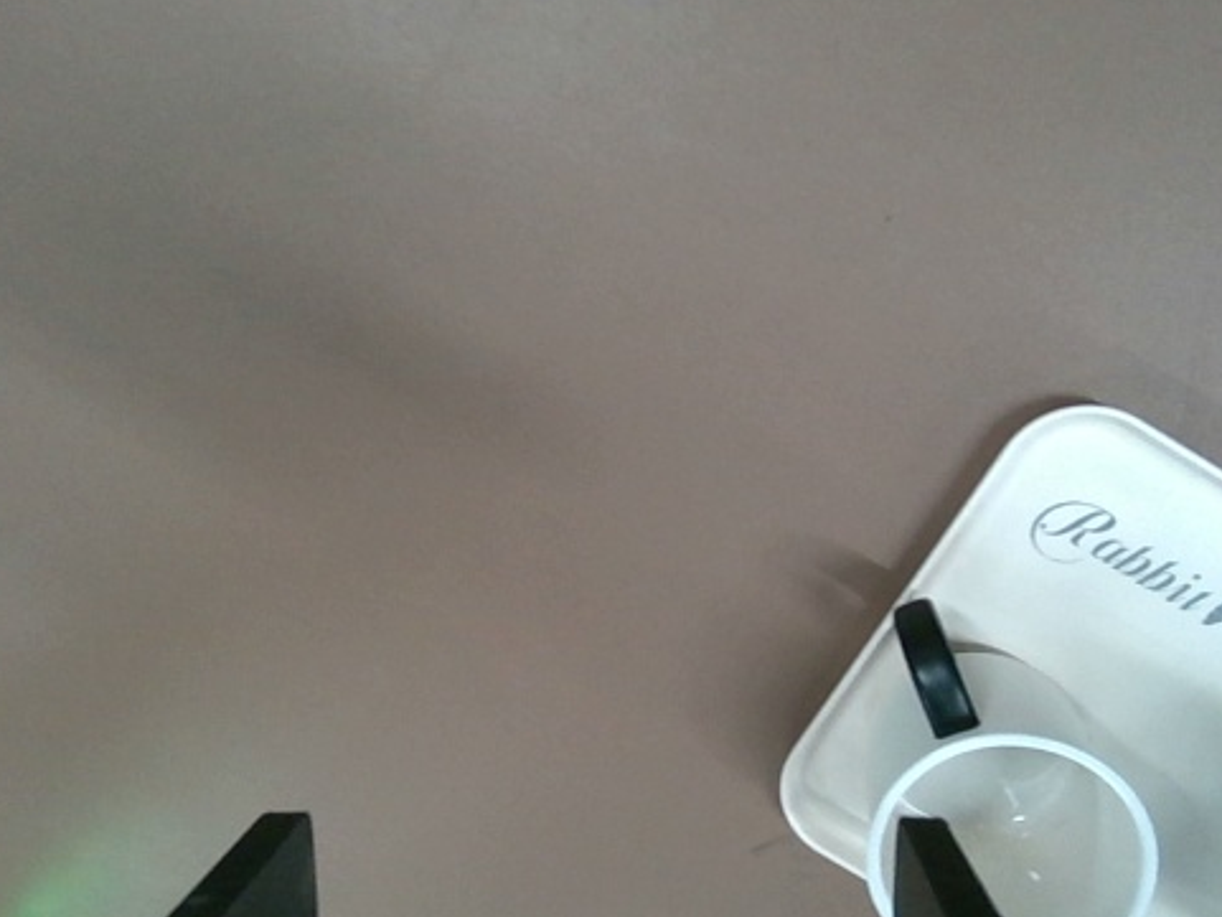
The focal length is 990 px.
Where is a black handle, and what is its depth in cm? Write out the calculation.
Location: (920, 633)
Edge pixels: (907, 603), (958, 733)
Size in pixels = √((958 − 907)² + (733 − 603)²) = 140 px
Real size ≈ 5.1 cm
Depth = focal length × real size / size in pixels = 990 × 5.1 / 140 = 36.1 cm
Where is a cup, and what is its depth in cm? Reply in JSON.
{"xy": [1055, 831], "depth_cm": 40.1}
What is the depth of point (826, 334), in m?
0.385
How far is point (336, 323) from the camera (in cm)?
41.1
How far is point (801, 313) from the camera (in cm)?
38.5
